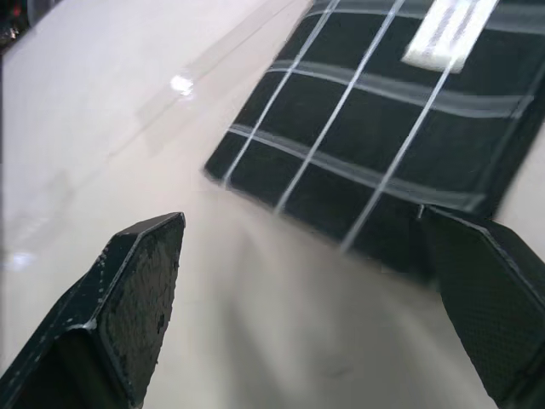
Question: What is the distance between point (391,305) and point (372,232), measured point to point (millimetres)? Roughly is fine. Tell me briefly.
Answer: I'd say 24 millimetres.

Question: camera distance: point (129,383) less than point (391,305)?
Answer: yep

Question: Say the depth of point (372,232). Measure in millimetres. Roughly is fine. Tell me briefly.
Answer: The depth is 114 millimetres.

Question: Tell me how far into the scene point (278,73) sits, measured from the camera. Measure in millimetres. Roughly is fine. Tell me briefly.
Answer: Close to 165 millimetres.

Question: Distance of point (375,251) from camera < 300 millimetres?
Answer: yep

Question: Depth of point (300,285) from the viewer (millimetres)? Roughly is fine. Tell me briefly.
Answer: Roughly 124 millimetres from the viewpoint.

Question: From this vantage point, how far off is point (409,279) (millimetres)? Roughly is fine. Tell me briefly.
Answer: Depth: 105 millimetres.

